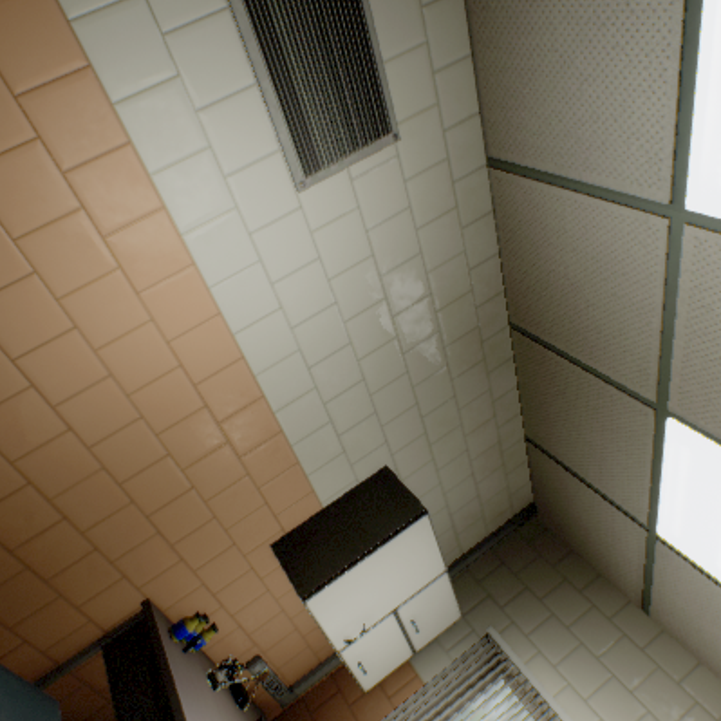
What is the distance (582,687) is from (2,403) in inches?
145

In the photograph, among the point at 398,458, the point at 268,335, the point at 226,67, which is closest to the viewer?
the point at 226,67

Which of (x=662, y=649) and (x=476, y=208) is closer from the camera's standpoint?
(x=476, y=208)

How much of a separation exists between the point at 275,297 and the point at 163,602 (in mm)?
1744

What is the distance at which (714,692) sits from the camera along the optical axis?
352 cm

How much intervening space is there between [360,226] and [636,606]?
3.21m

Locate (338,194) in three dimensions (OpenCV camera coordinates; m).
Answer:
(-0.10, -0.71, 2.45)

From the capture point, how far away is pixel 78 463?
7.84 ft

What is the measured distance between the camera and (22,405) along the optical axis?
7.09 feet

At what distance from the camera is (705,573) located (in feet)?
10.1

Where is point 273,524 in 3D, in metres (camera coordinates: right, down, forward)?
(-0.48, 0.90, 3.17)

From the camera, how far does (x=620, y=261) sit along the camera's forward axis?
2.38 metres

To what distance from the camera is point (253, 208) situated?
2285mm

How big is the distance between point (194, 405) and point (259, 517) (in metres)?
0.85

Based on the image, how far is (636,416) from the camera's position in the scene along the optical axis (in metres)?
2.84

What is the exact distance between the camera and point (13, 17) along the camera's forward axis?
164cm

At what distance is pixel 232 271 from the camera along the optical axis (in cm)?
236

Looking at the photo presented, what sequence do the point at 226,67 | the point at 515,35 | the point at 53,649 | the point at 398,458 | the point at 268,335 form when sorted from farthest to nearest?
the point at 398,458
the point at 53,649
the point at 268,335
the point at 515,35
the point at 226,67

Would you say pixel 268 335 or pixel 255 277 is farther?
pixel 268 335

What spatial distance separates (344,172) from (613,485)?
7.66 ft

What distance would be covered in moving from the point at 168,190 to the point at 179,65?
42cm

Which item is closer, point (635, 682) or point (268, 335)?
point (268, 335)

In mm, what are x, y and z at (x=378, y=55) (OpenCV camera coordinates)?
(67, -1196, 2251)
